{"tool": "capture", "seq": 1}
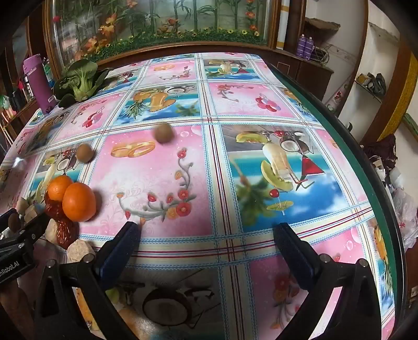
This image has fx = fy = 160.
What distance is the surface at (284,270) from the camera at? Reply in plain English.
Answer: Looking through the camera, the surface at (284,270) is about 8.9 centimeters away.
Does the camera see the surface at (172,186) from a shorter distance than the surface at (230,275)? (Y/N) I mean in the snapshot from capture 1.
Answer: N.
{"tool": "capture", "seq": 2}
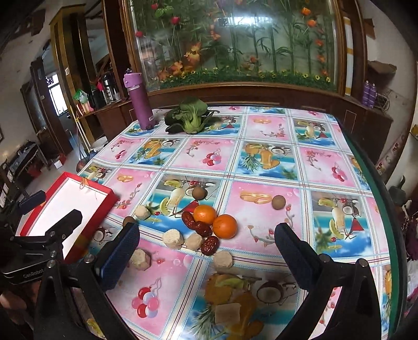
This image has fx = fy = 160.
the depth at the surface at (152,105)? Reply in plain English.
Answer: The surface at (152,105) is at a depth of 131.2 centimeters.
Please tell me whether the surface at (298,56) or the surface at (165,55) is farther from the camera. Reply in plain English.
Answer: Looking at the surface at (298,56) and the surface at (165,55), the one further back is the surface at (165,55).
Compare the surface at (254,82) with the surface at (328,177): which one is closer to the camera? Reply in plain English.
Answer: From the camera's viewpoint, the closer of the surface at (254,82) and the surface at (328,177) is the surface at (328,177).
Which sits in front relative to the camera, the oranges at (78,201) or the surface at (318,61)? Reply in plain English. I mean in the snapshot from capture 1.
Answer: Comparing the oranges at (78,201) with the surface at (318,61), the nearer to the camera is the oranges at (78,201).
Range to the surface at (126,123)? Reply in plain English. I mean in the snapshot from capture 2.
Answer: Along the camera's viewing axis, the surface at (126,123) is 134.5 centimeters out.
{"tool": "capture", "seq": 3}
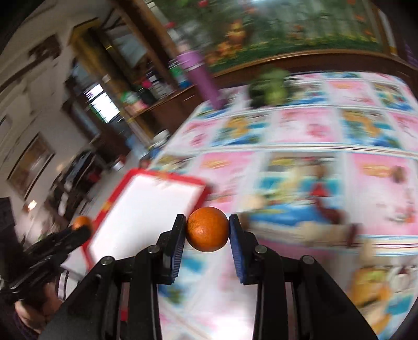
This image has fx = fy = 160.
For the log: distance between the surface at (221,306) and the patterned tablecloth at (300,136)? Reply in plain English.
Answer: The segment joining the surface at (221,306) and the patterned tablecloth at (300,136) has a length of 27.3 centimeters.
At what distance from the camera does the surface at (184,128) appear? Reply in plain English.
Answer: From the lens, the surface at (184,128) is about 47.5 centimeters away.
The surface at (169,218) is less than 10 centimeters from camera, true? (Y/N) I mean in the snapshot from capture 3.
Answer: N.
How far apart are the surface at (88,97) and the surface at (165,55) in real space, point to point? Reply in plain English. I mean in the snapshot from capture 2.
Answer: The distance from the surface at (88,97) to the surface at (165,55) is 91.1 centimeters.
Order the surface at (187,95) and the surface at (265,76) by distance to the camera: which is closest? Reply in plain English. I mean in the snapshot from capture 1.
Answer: Between the surface at (265,76) and the surface at (187,95), the nearer to the camera turns out to be the surface at (187,95).
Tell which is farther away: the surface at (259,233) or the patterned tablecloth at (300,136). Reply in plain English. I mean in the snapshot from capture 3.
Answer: Of the surface at (259,233) and the patterned tablecloth at (300,136), the camera is farther from the patterned tablecloth at (300,136).
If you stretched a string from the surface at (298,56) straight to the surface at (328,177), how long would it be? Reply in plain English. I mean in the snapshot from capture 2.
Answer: As the crow flies, the surface at (298,56) to the surface at (328,177) is 116.1 centimeters.
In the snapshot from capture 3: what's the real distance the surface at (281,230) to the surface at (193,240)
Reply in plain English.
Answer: Straight-line distance, the surface at (281,230) to the surface at (193,240): 11.1 centimeters.
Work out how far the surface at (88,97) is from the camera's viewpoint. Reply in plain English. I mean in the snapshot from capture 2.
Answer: Judging by eye, the surface at (88,97) is 117.7 centimeters from the camera.
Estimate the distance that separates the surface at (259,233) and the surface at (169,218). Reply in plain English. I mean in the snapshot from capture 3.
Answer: The distance separating the surface at (259,233) and the surface at (169,218) is roughly 14.5 centimeters.
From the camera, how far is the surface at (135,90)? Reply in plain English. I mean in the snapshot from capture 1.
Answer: Looking through the camera, the surface at (135,90) is about 25.3 centimeters away.
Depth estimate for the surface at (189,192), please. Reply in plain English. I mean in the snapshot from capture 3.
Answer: The camera is separated from the surface at (189,192) by 27.4 centimeters.
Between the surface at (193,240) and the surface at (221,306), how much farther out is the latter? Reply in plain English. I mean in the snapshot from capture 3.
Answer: Subtracting the depth of the surface at (193,240) from that of the surface at (221,306) gives 2.8 centimeters.
